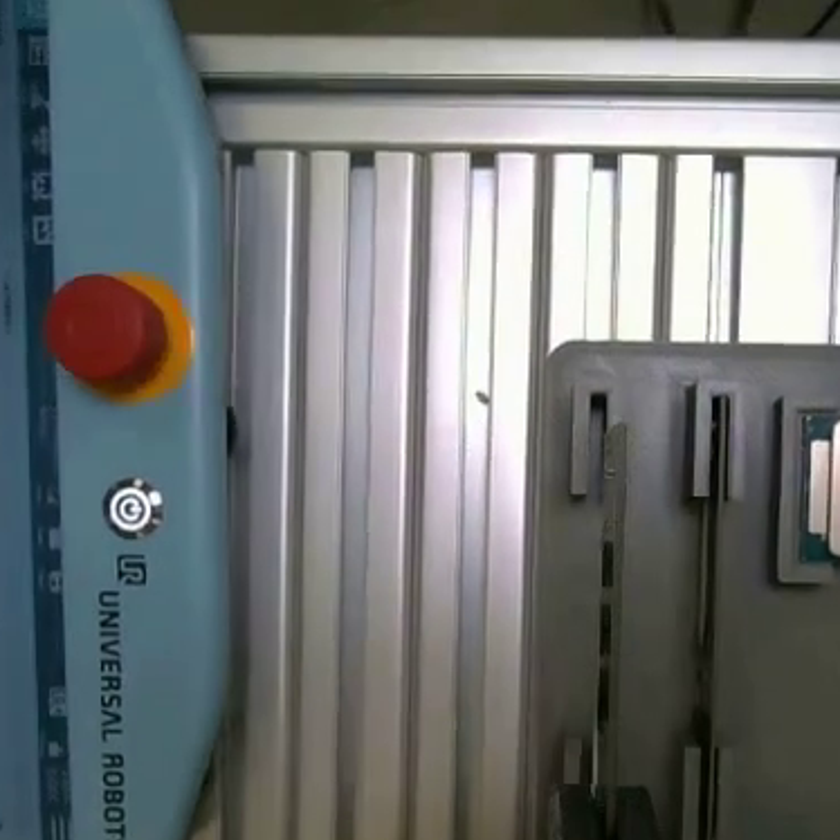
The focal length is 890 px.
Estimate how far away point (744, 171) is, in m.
0.288
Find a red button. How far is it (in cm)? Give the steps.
Pixel: (106, 331)
Edge pixels: (81, 380), (128, 285)
Span in the image = sqrt((128 - 81)^2 + (380 - 285)^2) = 106 px
Actual span ≈ 2.8 cm
Depth = focal length * actual span / span in the image = 890 * 2.8 / 106 = 23.5 cm
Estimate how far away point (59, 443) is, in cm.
25.6
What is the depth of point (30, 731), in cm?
26.8
